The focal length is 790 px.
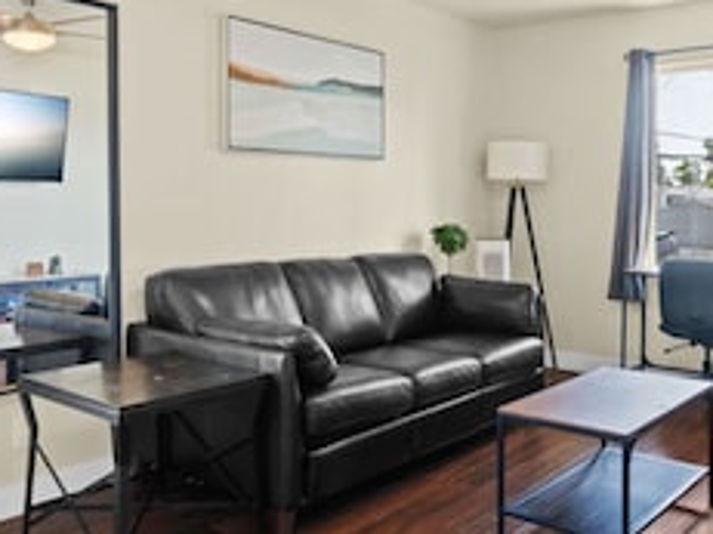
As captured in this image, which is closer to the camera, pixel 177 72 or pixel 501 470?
pixel 501 470

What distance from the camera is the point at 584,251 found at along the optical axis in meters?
5.65

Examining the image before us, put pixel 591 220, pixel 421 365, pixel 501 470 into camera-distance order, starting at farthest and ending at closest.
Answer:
pixel 591 220 → pixel 421 365 → pixel 501 470

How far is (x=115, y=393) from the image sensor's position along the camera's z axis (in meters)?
2.52

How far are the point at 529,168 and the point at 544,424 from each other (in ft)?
9.77

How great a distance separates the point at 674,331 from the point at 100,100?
333cm

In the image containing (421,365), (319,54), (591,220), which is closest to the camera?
(421,365)

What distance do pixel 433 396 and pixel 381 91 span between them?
2.15 metres

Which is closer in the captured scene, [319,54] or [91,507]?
[91,507]

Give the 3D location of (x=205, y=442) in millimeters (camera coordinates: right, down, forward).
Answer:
(-585, 658, 3069)

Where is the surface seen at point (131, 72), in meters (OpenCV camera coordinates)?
(-1.01, -0.88, 3.45)

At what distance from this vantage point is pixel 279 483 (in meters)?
2.90

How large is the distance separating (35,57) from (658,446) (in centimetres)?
339

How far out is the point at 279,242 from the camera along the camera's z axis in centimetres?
429

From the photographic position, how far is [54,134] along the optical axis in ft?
10.5

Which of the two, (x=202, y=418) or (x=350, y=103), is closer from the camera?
(x=202, y=418)

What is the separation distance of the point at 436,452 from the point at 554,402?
0.85 meters

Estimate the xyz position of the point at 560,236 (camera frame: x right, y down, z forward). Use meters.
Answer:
(1.45, -0.24, 5.75)

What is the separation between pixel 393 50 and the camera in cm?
501

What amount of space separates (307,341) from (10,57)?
161 centimetres

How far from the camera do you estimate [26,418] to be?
119 inches

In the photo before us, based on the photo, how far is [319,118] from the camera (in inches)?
175

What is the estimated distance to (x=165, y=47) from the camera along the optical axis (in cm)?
359
